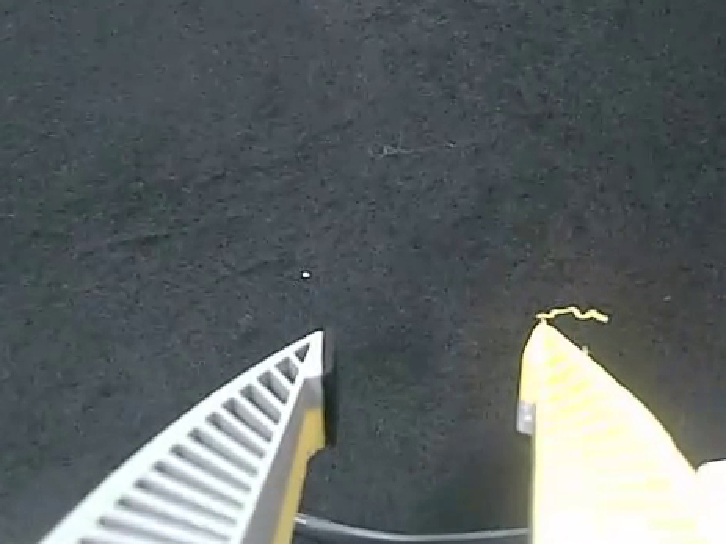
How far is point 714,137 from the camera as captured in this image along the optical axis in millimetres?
230

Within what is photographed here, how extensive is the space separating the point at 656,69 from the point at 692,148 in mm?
32

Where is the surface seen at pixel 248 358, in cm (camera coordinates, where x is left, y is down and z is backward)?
(3.1, 2.3, -19.7)

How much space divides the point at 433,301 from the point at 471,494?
52mm

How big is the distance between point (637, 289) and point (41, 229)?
17.5 centimetres

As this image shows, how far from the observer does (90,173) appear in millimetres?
217

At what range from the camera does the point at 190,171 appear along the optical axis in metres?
0.219

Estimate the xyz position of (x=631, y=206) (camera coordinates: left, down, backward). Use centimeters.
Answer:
(-8.2, -2.0, -21.9)

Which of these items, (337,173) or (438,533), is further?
(337,173)

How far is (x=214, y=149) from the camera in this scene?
222 millimetres

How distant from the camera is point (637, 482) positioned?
91 millimetres

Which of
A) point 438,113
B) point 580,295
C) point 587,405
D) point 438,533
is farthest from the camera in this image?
point 438,113

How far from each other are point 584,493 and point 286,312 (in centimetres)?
12.3

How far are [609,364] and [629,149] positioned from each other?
7.2 cm

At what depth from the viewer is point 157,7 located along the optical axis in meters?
0.243

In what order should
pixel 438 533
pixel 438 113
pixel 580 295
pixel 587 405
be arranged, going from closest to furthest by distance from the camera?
1. pixel 587 405
2. pixel 438 533
3. pixel 580 295
4. pixel 438 113

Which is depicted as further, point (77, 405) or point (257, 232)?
point (257, 232)

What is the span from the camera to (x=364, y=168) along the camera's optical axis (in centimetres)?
22.1

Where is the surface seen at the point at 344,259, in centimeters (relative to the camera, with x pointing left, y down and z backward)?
(0.6, -0.4, -20.9)

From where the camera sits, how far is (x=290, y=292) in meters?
0.204

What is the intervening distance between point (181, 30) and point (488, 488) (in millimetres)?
175

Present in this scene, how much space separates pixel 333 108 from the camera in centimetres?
22.9

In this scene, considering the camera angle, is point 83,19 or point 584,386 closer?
point 584,386
